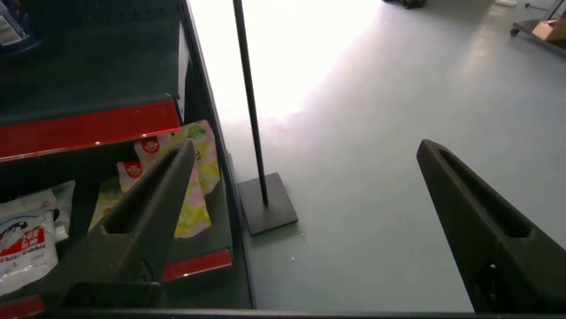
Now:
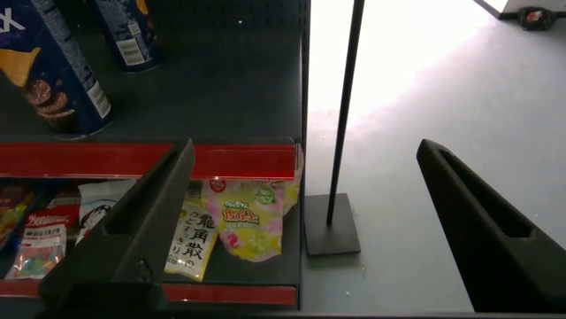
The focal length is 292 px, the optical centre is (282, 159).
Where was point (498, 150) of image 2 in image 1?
[399, 111]
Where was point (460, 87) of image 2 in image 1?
[362, 63]
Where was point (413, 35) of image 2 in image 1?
[316, 22]
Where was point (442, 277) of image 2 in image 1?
[370, 225]
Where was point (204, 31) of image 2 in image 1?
[87, 27]
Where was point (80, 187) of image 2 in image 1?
out of view
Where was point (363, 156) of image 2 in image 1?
[287, 137]
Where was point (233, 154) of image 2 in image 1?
[119, 117]
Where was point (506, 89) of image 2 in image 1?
[398, 59]
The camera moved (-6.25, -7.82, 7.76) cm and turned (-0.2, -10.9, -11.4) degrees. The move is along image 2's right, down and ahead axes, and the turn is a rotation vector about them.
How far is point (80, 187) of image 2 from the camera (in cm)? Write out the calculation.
In image 1: out of view, so can't triangulate
Estimated depth ≈ 71.8 cm
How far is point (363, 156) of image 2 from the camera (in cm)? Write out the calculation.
In image 1: (287, 137)
Lens distortion: small
Without the rotation = (287, 137) rotated by (0.2, 10.9, 11.4) degrees = (348, 143)
Disparity in x = 348 − 363 = -15 px
Pixels from centre = 348 − 282 = 66 px
Depth = (focal length × move right − pixels from centre × move ahead) / disparity = (292 × (-6.25) − 66 × 7.76) / (-15) = (-1825 − 512.16) / (-15) = -2337.16 / (-15) = 155.8 cm
